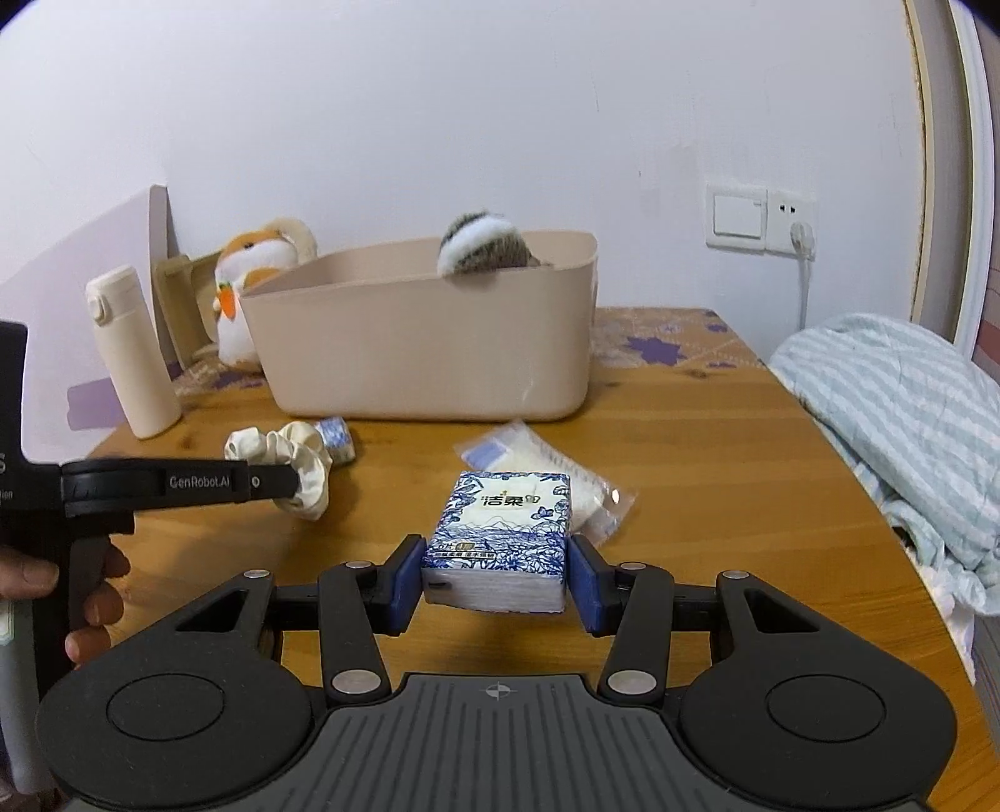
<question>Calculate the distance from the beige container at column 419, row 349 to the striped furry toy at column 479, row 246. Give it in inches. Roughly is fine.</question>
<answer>around 4 in</answer>
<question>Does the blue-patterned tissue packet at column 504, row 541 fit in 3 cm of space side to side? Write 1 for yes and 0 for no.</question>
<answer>0</answer>
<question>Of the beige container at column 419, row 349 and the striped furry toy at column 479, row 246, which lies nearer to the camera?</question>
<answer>the striped furry toy</answer>
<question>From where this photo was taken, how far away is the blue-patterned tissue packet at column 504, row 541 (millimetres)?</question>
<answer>around 135 mm</answer>
